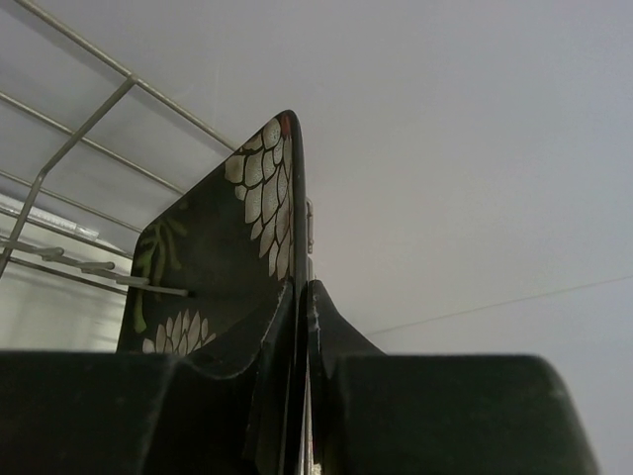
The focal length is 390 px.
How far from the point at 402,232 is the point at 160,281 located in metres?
0.20

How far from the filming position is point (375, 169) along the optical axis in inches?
10.59

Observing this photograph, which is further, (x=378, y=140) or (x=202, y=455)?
(x=378, y=140)

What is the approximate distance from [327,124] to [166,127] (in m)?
0.10

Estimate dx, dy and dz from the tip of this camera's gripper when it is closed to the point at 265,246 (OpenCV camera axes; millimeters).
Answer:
(-16, -15, 16)

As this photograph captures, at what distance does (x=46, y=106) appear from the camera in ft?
0.69

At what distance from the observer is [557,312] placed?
45.5cm

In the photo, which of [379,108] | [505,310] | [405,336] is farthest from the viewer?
[405,336]

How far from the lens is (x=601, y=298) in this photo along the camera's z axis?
433 mm

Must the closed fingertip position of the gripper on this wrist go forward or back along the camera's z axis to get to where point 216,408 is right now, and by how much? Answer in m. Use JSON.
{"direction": "back", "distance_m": 0.117}

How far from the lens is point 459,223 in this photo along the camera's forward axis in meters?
0.33

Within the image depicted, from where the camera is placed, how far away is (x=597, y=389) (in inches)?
16.00

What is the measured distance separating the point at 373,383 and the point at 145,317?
0.25 m

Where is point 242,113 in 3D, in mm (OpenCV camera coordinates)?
(-43, -75, 225)

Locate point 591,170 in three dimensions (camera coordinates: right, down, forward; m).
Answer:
(0.196, -0.052, 0.273)

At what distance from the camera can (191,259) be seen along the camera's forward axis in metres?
0.22

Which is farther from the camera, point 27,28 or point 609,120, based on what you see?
point 609,120

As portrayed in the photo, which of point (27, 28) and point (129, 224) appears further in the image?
point (129, 224)

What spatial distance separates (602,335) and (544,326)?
0.06m

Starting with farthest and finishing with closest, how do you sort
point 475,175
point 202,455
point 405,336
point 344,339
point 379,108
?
point 405,336
point 475,175
point 379,108
point 344,339
point 202,455

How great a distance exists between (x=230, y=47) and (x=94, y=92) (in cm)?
8.1

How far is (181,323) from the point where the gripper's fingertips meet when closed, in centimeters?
9.9

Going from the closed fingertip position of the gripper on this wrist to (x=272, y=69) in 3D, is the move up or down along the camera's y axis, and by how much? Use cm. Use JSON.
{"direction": "up", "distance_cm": 10.6}

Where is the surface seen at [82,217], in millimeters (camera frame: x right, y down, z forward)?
(-185, -21, 303)

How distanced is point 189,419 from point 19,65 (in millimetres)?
233

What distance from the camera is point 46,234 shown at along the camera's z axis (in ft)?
0.94

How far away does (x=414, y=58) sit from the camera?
0.19 meters
